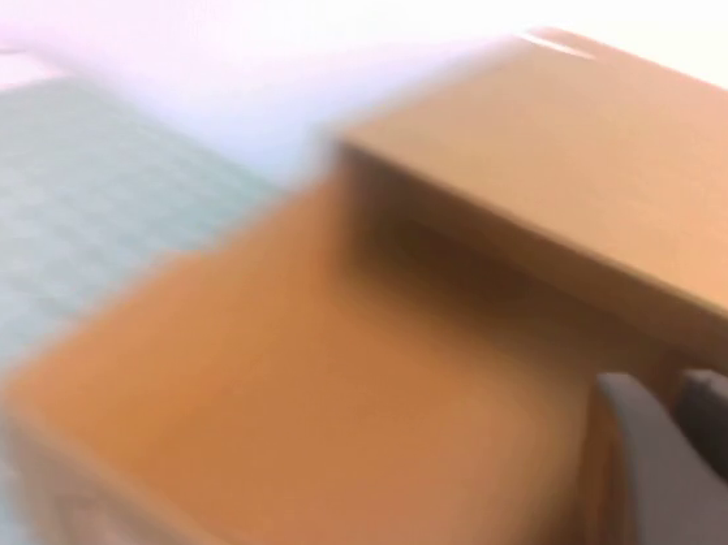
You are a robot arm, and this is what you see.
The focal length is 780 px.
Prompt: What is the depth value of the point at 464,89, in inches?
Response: 21 in

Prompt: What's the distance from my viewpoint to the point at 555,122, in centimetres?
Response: 50 cm

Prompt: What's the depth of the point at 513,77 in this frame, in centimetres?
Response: 53 cm

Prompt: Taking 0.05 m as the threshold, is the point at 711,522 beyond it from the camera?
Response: yes

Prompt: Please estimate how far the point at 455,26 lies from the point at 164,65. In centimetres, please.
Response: 29 cm

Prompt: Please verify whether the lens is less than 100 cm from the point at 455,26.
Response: yes

